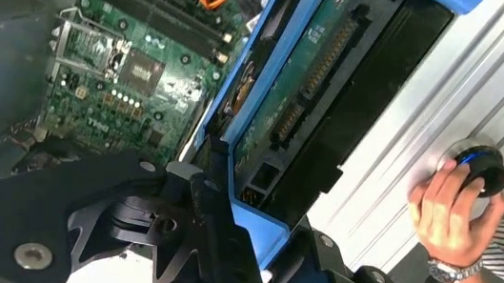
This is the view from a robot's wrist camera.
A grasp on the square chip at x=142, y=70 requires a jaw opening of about 4.3 cm.
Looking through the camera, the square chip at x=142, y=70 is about 42.7 cm away.
